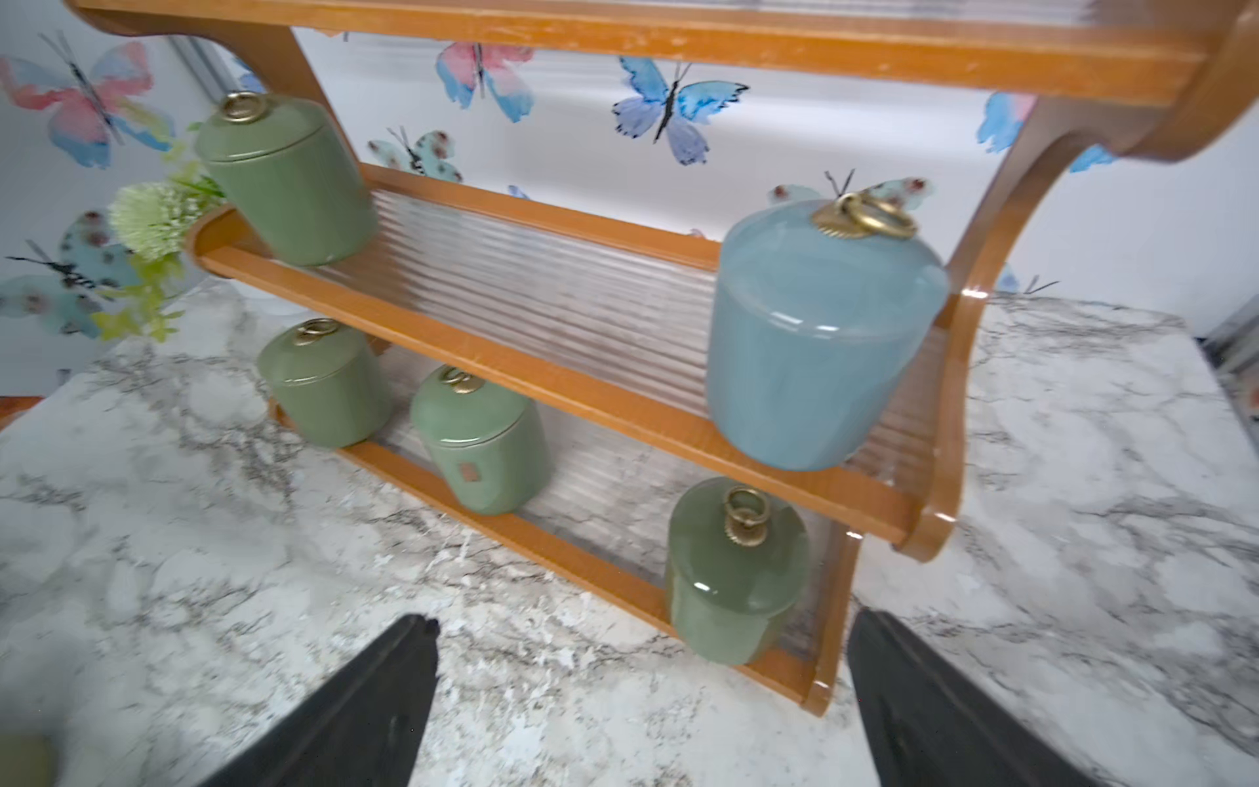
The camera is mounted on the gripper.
Operator: If the blue jar got shoved toward the sage green canister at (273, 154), would it move to the right from the camera's view?
Robot: No.
Operator: If this photo were printed on thin paper, held up to a light and viewed from the back, on which side would the blue jar be: right or left?
Robot: Left.
Operator: Pushing a blind up over this picture from the bottom, which disappears first: the sage green canister or the blue jar?
Robot: The blue jar.
Operator: Which half of the photo, right or left, would you crop off to get rid of the sage green canister?
Robot: Left.
